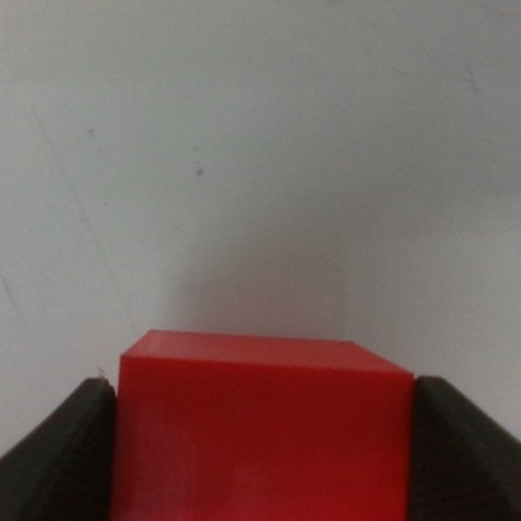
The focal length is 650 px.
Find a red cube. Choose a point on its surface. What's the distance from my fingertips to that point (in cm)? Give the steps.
Where the fingertips would meet: at (250, 440), depth ≈ 11.9 cm
Red cube: at (264, 420), depth ≈ 10.7 cm
Forward = object depth - fingertip depth = 10.7 - 11.9 = -1.2 cm
Right of the fingertips ≈ 0.1 cm
Down from the fingertips ≈ -0.7 cm
Straight-line distance = √(forward² + right² + down²) = √((-1.2)² + 0.1² + (-0.7)²) = 1.4 cm
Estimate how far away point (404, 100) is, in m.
0.165
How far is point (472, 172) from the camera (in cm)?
16.5
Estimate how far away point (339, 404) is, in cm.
10.8
